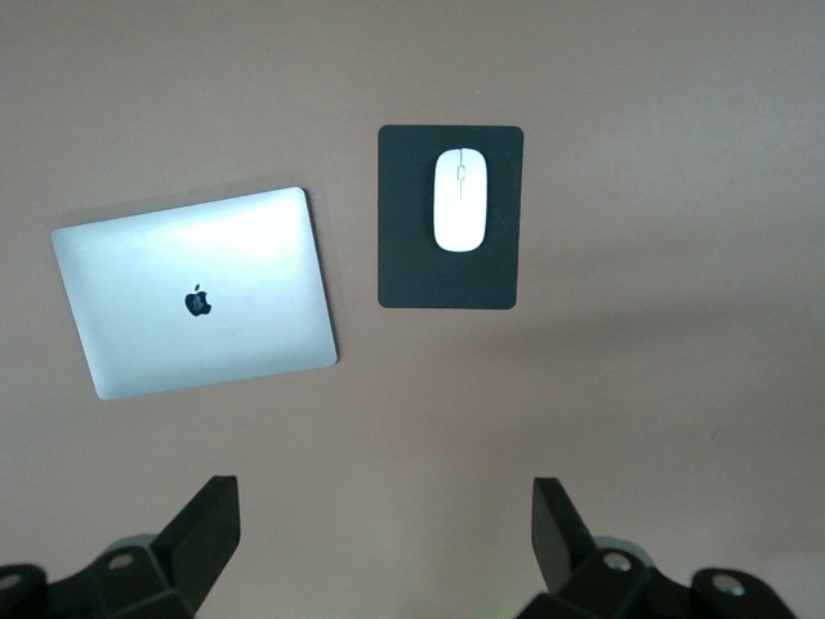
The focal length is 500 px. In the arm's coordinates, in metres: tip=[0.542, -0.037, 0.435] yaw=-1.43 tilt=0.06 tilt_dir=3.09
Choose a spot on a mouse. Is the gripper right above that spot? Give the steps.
Mouse: pixel (459, 192)
Spot straight below the gripper: (412, 314)
Offset right in the picture ≈ 0.056 m
Offset up in the picture ≈ 0.139 m
Picture right, in the arm's axes = (cos(yaw), sin(yaw)) = (cos(-1.43), sin(-1.43)) = (0.140, -0.990)
Picture up, in the arm's axes = (-sin(yaw), cos(yaw)) = (0.990, 0.140)
Move = offset right × picture right + offset up × picture up = 0.056 × (0.140, -0.990) + 0.139 × (0.990, 0.140) = (0.145, -0.036) m
Goal = tip + move = (0.542, -0.037) + (0.145, -0.036) = (0.687, -0.073) m
Distance to move = √(0.145² + (-0.036)²) = 0.149 m
Lined up (within 0.02 m)? 0.149 ≥ 0.02, so no
